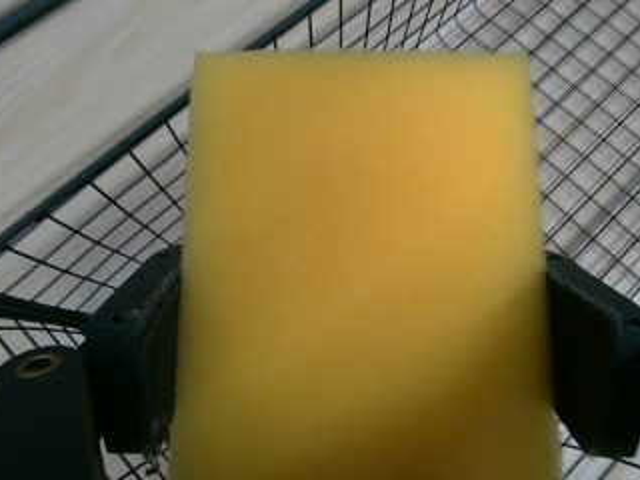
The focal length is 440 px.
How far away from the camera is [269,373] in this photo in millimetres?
76

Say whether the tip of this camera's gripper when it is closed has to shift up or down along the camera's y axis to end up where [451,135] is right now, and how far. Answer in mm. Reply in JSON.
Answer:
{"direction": "up", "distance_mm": 27}

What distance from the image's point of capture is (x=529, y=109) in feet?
0.275

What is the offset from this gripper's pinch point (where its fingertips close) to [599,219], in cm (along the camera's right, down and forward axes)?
(11.1, -1.7, 7.2)

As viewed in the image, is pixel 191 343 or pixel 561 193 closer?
pixel 191 343

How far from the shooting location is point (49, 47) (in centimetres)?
20.7

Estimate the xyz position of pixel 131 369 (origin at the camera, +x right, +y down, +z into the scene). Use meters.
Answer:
(-0.028, 0.019, 0.064)

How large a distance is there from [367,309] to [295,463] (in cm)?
2.9

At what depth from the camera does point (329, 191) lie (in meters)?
0.080

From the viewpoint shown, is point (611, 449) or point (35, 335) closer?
point (611, 449)

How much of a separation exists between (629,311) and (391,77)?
0.057 metres

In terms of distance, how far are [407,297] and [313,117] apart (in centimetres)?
3.7

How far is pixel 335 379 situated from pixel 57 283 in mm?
150

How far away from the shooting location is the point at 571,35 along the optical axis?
0.209 metres

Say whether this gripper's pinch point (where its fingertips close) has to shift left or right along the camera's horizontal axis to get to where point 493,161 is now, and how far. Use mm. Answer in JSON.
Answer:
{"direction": "right", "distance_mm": 24}

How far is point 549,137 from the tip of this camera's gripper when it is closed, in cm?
13.6

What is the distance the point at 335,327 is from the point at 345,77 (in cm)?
4.7

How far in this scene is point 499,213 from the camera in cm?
8.0

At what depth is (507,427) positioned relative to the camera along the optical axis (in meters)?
0.076

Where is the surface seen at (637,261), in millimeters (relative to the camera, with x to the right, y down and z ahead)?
(132, 9, 181)

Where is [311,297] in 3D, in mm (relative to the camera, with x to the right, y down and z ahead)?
(-2, 10, 77)

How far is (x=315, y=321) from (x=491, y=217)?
0.037 metres

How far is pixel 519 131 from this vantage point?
8.3 cm

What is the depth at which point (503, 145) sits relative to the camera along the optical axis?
82 millimetres

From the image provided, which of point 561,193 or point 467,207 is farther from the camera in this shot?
point 561,193
